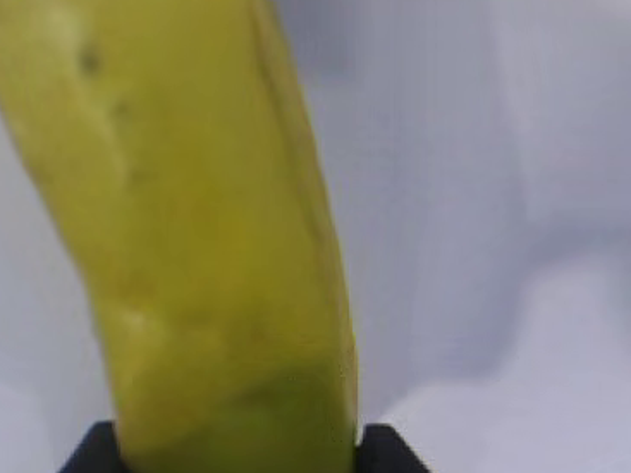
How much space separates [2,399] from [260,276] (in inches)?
2.64

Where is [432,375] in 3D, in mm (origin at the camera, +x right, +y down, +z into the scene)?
(18, 22, 135)

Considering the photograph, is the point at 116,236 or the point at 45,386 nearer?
the point at 116,236

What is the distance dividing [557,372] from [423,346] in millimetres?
22

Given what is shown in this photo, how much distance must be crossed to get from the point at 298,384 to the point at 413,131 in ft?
0.15

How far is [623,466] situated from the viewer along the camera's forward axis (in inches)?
5.60

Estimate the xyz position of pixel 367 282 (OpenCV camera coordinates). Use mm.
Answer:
(8, 7, 130)

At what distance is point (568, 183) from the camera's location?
0.418 ft

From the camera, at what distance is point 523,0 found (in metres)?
0.12

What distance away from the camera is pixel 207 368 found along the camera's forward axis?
3.47 inches

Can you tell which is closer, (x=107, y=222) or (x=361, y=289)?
(x=107, y=222)

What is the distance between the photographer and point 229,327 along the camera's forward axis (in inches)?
3.43

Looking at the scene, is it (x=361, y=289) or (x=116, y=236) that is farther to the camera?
(x=361, y=289)

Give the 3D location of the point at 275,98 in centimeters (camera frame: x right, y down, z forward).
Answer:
(-0.4, -1.4, 8.7)

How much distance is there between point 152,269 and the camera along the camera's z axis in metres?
0.09

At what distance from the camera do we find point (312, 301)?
0.299ft

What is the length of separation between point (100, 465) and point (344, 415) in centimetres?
3.0

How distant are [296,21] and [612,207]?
0.177 feet

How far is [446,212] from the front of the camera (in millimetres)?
127

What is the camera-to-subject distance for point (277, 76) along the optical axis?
8.8cm
